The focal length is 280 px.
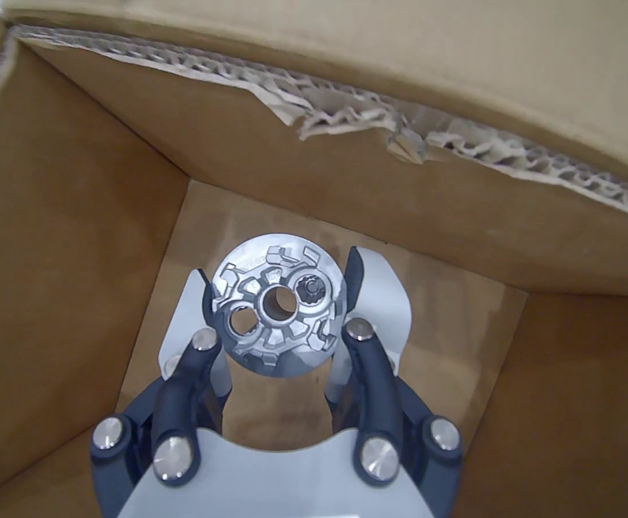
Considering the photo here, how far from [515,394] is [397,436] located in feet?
0.648

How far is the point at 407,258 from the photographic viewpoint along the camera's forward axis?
0.227m

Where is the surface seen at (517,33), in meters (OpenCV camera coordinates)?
(0.053, -0.058, 0.069)

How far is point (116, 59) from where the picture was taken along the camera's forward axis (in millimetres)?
81

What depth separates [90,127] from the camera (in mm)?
124

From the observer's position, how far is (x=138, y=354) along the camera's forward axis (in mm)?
228

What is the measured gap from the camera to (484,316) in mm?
228

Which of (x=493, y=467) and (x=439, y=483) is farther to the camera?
(x=493, y=467)

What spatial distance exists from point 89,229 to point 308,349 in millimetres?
140

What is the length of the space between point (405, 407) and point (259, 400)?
18.1 cm

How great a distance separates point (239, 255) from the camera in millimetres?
110

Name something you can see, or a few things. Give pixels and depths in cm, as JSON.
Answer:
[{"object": "box", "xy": [332, 183], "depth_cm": 13.8}]

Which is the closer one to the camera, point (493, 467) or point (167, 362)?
point (167, 362)

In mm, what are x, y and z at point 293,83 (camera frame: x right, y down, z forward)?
(-6, -49, 77)

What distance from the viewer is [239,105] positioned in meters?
0.091

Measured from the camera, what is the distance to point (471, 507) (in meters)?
0.202

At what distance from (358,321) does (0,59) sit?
15.9cm

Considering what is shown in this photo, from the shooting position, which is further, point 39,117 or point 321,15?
point 39,117
